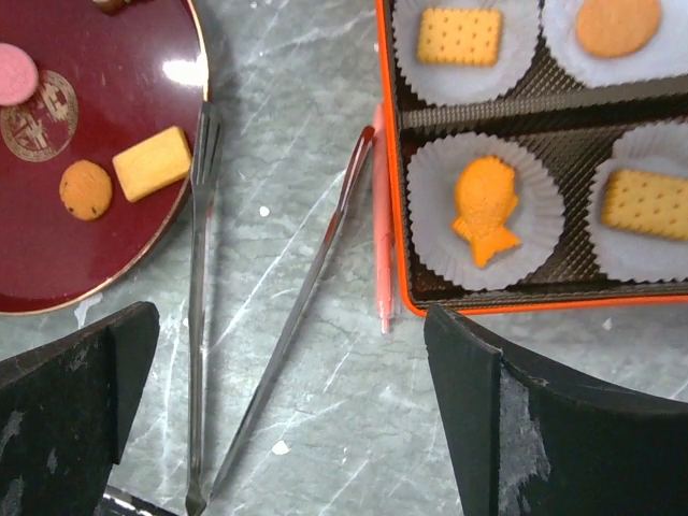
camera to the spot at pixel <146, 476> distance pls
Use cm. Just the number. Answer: 32.5
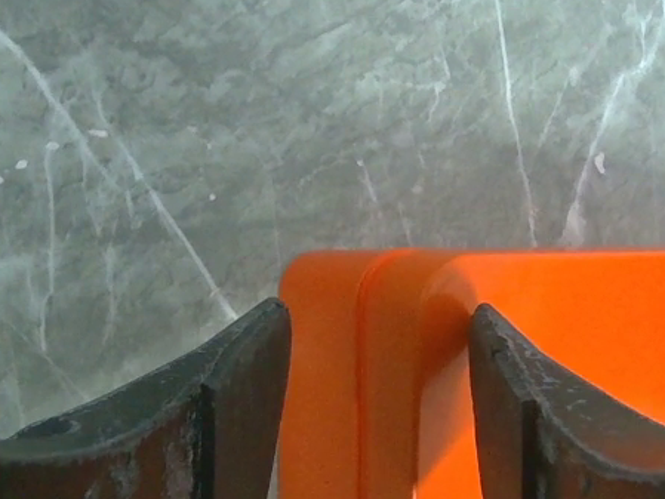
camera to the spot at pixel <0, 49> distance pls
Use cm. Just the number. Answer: 17.2
